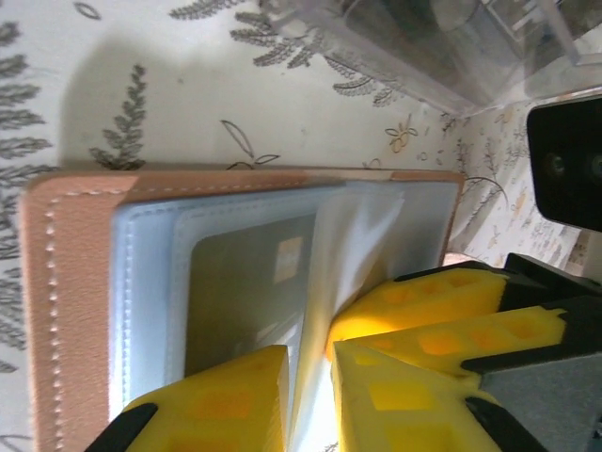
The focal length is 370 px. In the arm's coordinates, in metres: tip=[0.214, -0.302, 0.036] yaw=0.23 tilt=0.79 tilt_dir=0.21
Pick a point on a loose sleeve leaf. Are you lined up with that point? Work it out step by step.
Loose sleeve leaf: at (357, 245)
Spot straight below the gripper: (274, 333)
Error right in the image: about 0.039 m
Error up in the image: about 0.012 m
Image right, in the arm's axes = (cos(yaw), sin(yaw)) = (cos(0.23), sin(0.23)) = (0.974, 0.228)
Image up, in the arm's axes = (-sin(yaw), cos(yaw)) = (-0.228, 0.974)
Move = error right * image right + error up * image up = 0.039 * (0.974, 0.228) + 0.012 * (-0.228, 0.974) = (0.035, 0.021) m
Target = tip + move = (0.214, -0.302) + (0.035, 0.021) = (0.249, -0.281) m
Distance to move = sqrt(0.035^2 + 0.021^2) = 0.041 m
Lined up (within 0.02 m)? 0.041 >= 0.02, so no
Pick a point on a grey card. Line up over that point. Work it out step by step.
Grey card: at (240, 301)
Spot straight below the gripper: (274, 333)
Error right in the image: about -0.009 m
Error up in the image: about 0.017 m
Image right, in the arm's axes = (cos(yaw), sin(yaw)) = (cos(0.23), sin(0.23)) = (0.974, 0.228)
Image up, in the arm's axes = (-sin(yaw), cos(yaw)) = (-0.228, 0.974)
Move = error right * image right + error up * image up = -0.009 * (0.974, 0.228) + 0.017 * (-0.228, 0.974) = (-0.013, 0.015) m
Target = tip + move = (0.214, -0.302) + (-0.013, 0.015) = (0.201, -0.287) m
Distance to move = sqrt((-0.013)^2 + 0.015^2) = 0.01985 m
Lined up before the move (within 0.02 m)? 0.01985 < 0.02, so yes
